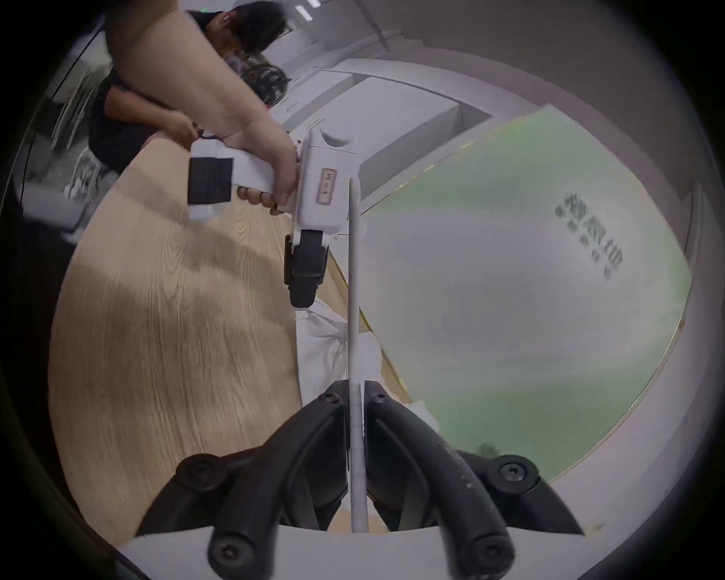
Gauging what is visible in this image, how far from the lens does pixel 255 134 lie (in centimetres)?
16.2

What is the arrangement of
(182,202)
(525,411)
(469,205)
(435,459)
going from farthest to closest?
(469,205), (525,411), (182,202), (435,459)

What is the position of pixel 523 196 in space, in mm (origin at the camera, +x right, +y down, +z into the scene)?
(546, -319, 550)

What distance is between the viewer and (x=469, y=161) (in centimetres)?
65.7

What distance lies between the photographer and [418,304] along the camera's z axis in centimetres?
63.3

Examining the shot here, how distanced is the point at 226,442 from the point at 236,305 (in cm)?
17.7

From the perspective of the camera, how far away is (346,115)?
2053 millimetres

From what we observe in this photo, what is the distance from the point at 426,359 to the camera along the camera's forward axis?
583mm

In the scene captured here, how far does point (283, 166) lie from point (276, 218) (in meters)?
0.392

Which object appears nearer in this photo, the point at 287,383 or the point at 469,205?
the point at 287,383

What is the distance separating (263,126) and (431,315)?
591mm

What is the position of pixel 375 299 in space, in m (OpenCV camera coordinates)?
(0.042, 0.030, 0.696)

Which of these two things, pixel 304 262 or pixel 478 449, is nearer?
pixel 304 262

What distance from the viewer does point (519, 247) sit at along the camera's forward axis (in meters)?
0.533

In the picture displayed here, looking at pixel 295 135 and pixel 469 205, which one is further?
pixel 295 135

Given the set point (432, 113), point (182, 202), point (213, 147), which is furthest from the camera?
point (432, 113)

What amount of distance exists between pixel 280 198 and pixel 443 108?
7.246 ft

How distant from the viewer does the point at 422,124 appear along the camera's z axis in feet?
4.944

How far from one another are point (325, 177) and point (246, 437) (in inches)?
10.69

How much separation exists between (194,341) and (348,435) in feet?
0.641

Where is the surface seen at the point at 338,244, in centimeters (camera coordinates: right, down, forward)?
(-9.3, -17.6, 81.3)

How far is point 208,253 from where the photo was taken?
25.9 centimetres

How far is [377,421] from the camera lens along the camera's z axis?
0.251 ft
